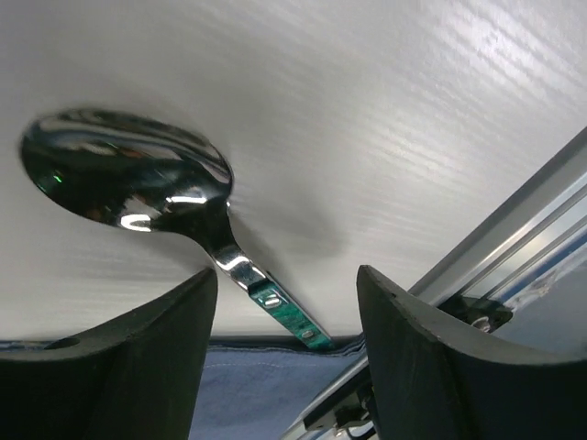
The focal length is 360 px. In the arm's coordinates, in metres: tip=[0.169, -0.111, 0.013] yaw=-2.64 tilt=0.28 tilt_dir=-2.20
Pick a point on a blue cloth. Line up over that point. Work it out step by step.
Blue cloth: at (255, 390)
Where the gripper would land: (281, 261)
Offset right in the image ≈ -0.019 m
Offset up in the image ≈ -0.128 m
Image right, in the arm's axes = (cos(yaw), sin(yaw)) = (cos(-2.64), sin(-2.64)) = (-0.877, -0.481)
Image up, in the arm's axes = (-sin(yaw), cos(yaw)) = (0.481, -0.877)
Move = offset right × image right + offset up × image up = -0.019 × (-0.877, -0.481) + (-0.128) × (0.481, -0.877) = (-0.045, 0.121) m
Target = tip + move = (0.169, -0.111) + (-0.045, 0.121) = (0.124, 0.010) m
Length of the move = √((-0.045)² + 0.121²) = 0.129 m
Already lined up (within 0.02 m)? 0.129 ≥ 0.02, so no
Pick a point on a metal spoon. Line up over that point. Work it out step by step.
Metal spoon: at (123, 170)
Where the gripper would land: (281, 261)
Offset right in the image ≈ -0.045 m
Offset up in the image ≈ 0.062 m
Image right, in the arm's axes = (cos(yaw), sin(yaw)) = (cos(-2.64), sin(-2.64)) = (-0.877, -0.481)
Image up, in the arm's axes = (-sin(yaw), cos(yaw)) = (0.481, -0.877)
Move = offset right × image right + offset up × image up = -0.045 × (-0.877, -0.481) + 0.062 × (0.481, -0.877) = (0.069, -0.033) m
Target = tip + move = (0.169, -0.111) + (0.069, -0.033) = (0.238, -0.144) m
Length of the move = √(0.069² + (-0.033)²) = 0.076 m
Already lined up (within 0.02 m)? 0.076 ≥ 0.02, so no
